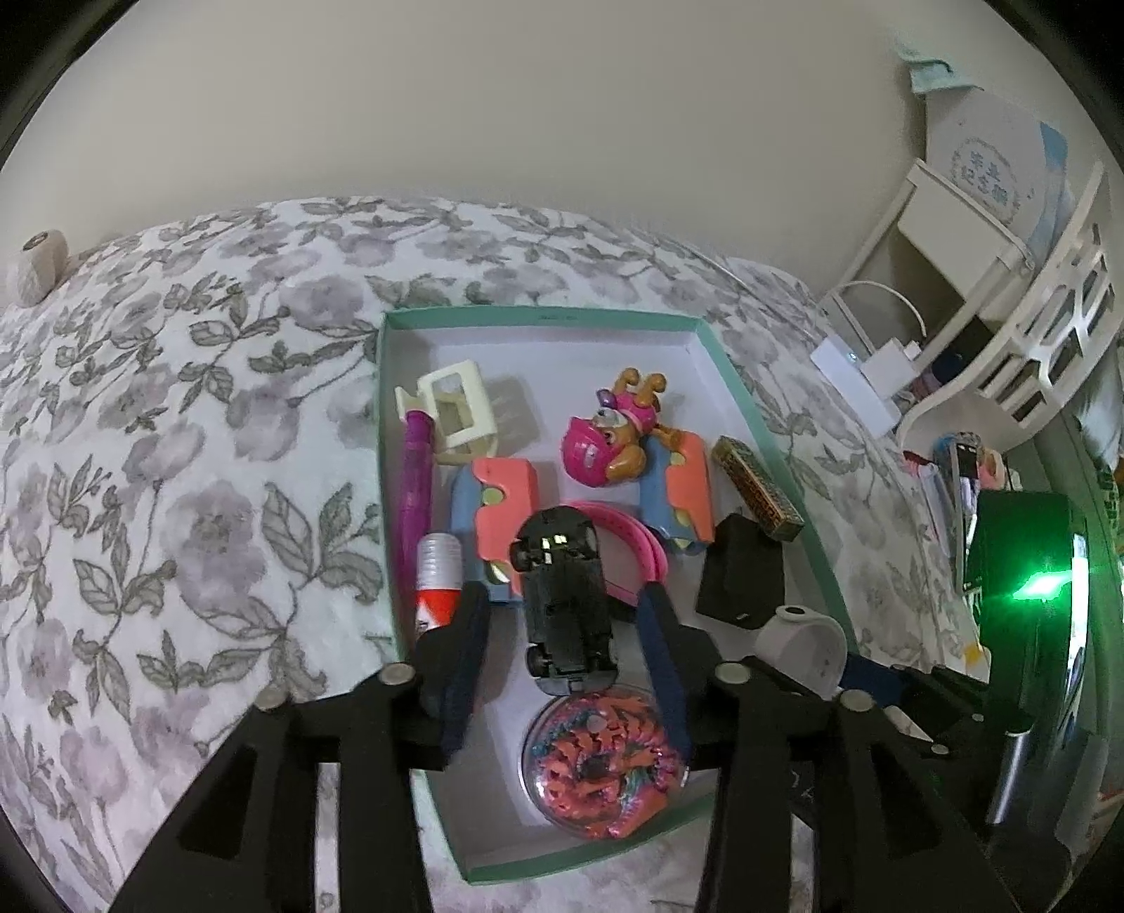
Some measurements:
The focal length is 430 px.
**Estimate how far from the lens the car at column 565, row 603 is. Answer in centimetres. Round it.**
Roughly 16 centimetres.

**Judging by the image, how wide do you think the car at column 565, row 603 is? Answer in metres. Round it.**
Roughly 0.03 metres.

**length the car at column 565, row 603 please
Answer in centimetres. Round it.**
Roughly 7 centimetres.

